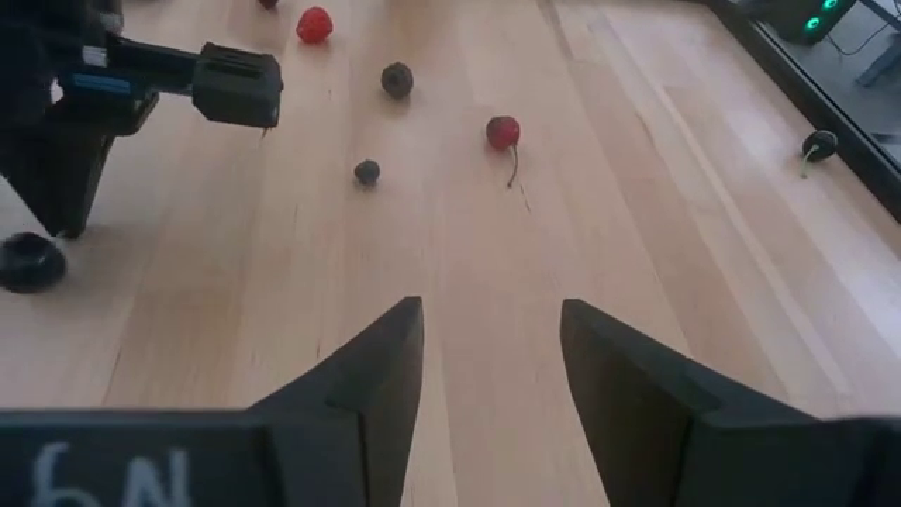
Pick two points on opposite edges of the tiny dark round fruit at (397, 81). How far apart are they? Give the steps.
Actual span ≈ 2.5 cm
Edges: (397, 62), (397, 99)
Span in the image = 99 − 62 = 37 px
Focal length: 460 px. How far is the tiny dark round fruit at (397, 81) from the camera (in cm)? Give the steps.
Distance from the camera = focal length × actual span / span in the image = 460 × 2.5 / 37 = 31.1 cm
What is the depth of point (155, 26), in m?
0.335
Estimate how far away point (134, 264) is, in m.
0.220
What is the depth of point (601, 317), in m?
0.092
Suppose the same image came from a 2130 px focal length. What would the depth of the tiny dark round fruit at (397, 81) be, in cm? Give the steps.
Distance from the camera = focal length × actual span / span in the image = 2130 × 2.5 / 37 = 143.9 cm
